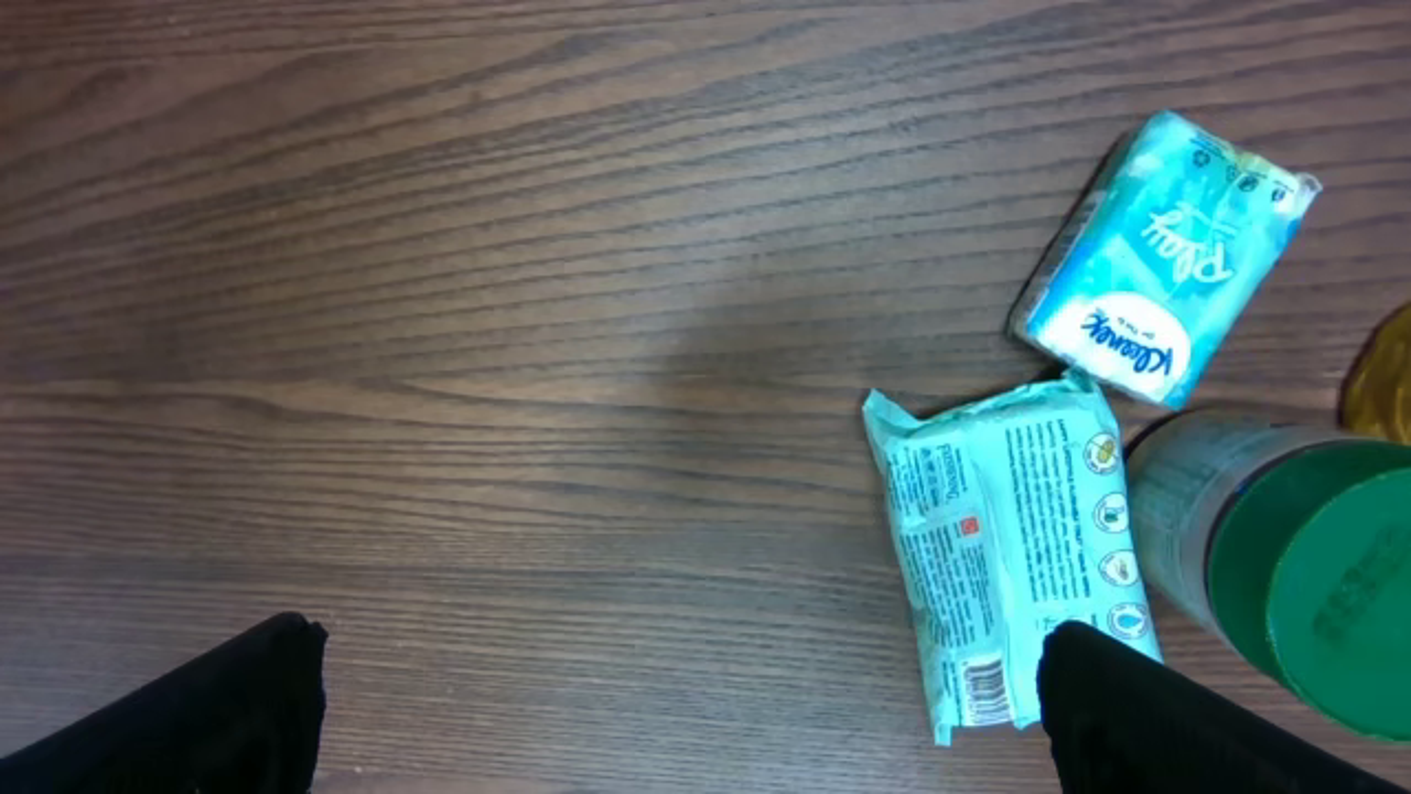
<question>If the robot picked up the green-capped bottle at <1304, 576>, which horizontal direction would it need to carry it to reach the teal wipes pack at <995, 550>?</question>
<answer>left</answer>
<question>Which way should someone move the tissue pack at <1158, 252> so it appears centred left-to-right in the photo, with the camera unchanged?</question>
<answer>left</answer>
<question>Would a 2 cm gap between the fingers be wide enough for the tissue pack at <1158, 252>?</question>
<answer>No</answer>
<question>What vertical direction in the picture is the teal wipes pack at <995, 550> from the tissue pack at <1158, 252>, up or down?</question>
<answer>down</answer>
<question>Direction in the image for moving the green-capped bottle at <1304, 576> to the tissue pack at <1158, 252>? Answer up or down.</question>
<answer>up</answer>
